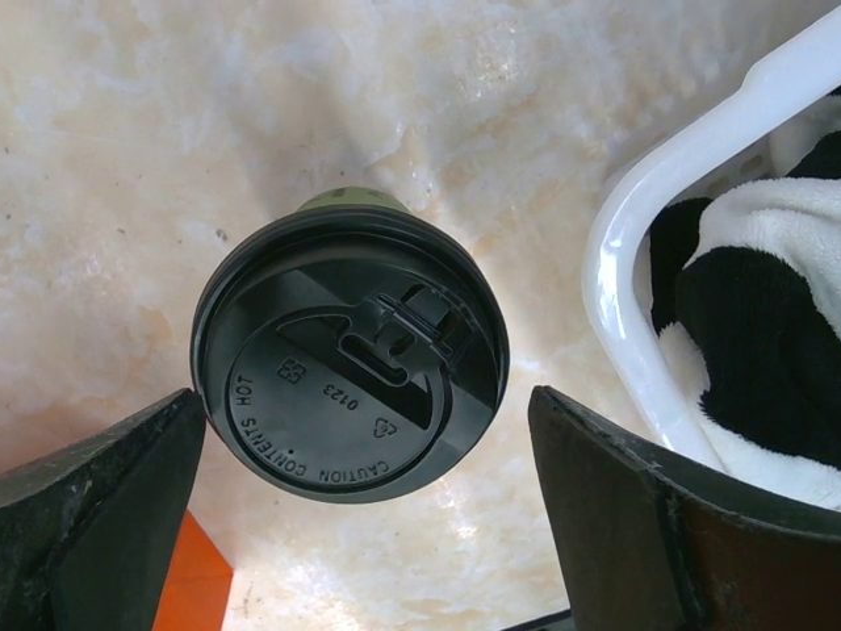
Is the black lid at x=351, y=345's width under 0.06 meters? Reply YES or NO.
NO.
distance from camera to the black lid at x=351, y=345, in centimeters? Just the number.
13.6
